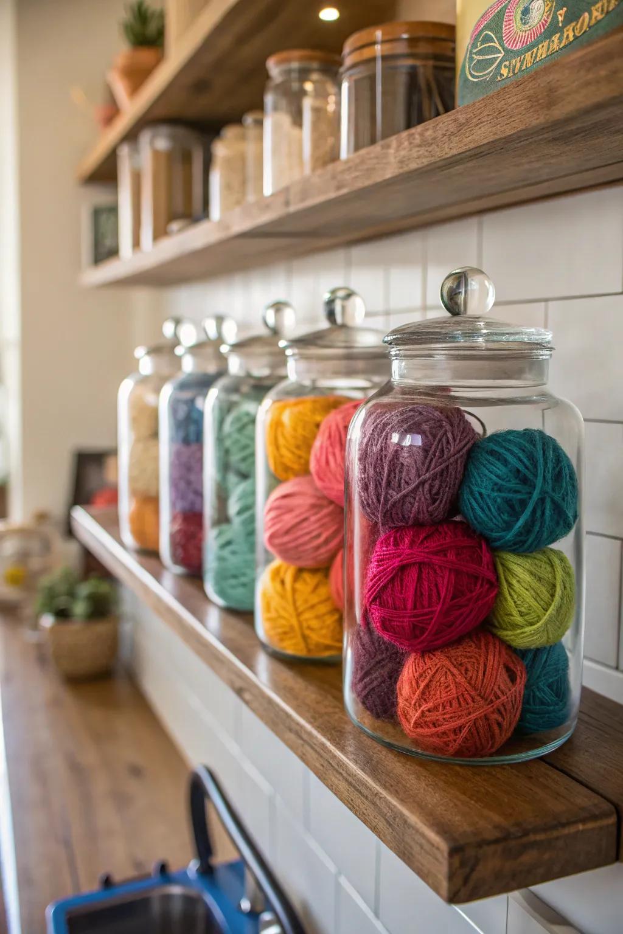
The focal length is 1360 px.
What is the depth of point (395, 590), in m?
0.824
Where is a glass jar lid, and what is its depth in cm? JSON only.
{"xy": [469, 326], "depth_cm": 83.9}
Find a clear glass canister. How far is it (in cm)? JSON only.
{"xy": [467, 541], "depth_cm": 81.4}
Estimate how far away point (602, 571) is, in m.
0.969
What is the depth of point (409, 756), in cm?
85.7
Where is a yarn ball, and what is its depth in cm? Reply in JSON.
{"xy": [462, 697], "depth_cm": 81.3}
